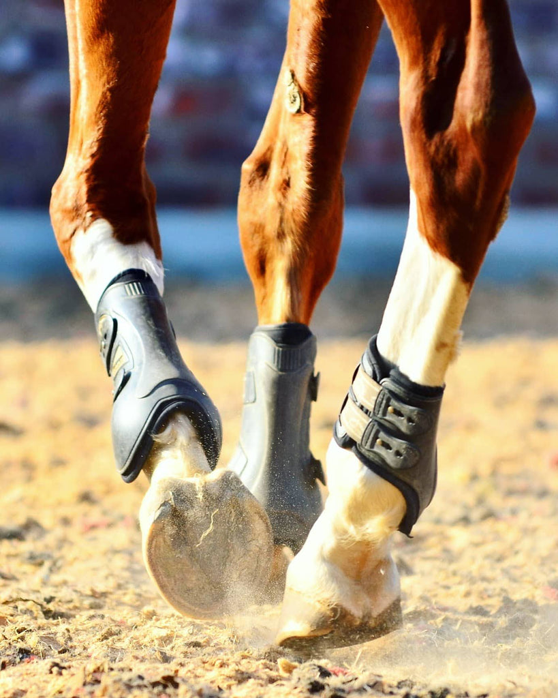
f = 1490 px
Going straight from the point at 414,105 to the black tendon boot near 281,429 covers 0.41m.
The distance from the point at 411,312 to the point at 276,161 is 0.37m.
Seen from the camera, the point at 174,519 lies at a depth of 1.30m.
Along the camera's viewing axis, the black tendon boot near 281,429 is 1.49m out.
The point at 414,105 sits 1.20m from the camera.
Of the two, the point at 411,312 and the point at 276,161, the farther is the point at 276,161.
